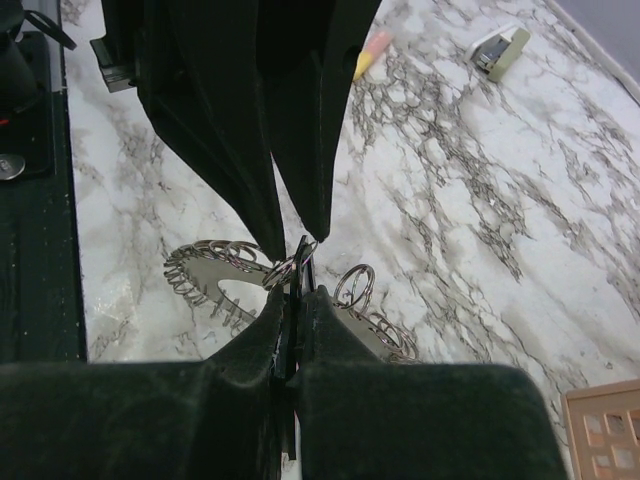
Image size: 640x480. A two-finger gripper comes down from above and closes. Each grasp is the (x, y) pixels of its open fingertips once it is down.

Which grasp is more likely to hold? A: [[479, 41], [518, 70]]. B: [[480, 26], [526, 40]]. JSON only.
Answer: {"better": "A", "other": "off_balance"}

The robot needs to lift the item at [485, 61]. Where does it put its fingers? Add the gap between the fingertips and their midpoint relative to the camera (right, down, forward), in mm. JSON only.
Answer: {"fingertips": [[471, 38], [525, 74]], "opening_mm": 90, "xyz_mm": [239, -255, 530]}

